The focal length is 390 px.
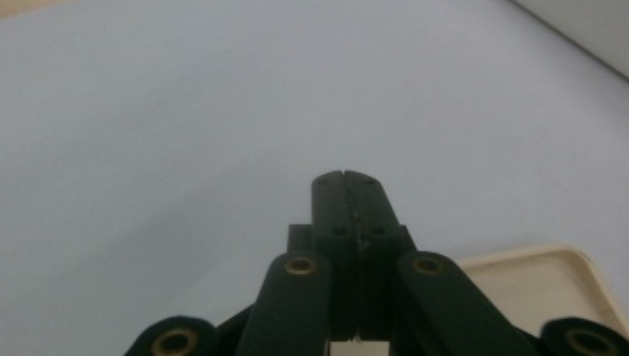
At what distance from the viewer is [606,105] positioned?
242mm

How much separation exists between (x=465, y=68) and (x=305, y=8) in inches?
4.19

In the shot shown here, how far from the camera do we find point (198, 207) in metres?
0.168

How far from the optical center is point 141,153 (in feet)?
0.577

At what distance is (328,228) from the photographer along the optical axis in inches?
3.08

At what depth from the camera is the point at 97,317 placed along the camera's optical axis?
0.460 ft

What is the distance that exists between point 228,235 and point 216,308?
30 millimetres

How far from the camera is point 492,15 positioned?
10.61 inches

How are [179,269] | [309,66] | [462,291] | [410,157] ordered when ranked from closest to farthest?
1. [462,291]
2. [179,269]
3. [410,157]
4. [309,66]

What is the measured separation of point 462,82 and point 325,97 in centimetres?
8.6

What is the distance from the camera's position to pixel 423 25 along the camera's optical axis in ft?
0.831

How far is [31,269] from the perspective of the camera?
144mm

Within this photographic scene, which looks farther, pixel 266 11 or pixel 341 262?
pixel 266 11

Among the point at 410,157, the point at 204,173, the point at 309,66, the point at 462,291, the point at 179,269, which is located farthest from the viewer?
the point at 309,66

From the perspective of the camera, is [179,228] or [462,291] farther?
[179,228]

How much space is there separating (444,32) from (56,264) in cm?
24.9

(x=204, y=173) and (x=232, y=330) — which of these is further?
(x=204, y=173)

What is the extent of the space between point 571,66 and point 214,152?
23.5 centimetres

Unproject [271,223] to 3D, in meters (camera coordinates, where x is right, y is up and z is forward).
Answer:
(-0.019, -0.020, 0.170)

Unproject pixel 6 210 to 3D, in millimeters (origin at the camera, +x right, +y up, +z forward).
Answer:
(-126, -13, 153)

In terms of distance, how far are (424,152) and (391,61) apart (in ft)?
0.212

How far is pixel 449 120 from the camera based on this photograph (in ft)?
0.709

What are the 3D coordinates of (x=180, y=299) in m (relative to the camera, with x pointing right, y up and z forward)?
(-0.052, -0.047, 0.148)
